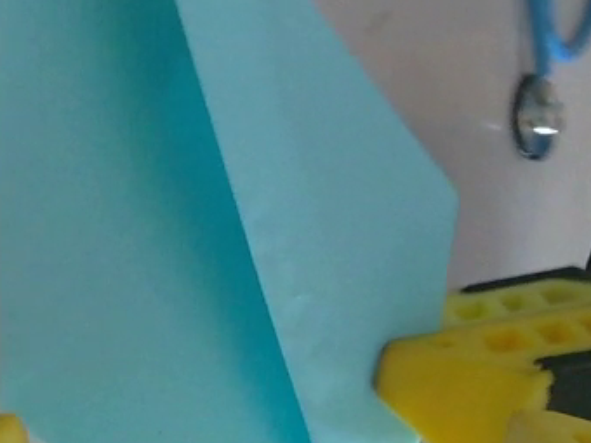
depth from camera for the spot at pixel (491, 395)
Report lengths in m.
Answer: ~0.153 meters
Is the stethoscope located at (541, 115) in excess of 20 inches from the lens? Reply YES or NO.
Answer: NO
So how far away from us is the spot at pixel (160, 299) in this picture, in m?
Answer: ~0.176 meters
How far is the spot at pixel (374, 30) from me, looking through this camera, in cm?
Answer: ~23.9 centimeters
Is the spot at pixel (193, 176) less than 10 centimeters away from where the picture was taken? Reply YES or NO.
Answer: NO
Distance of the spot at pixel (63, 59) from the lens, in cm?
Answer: ~14.3 centimeters
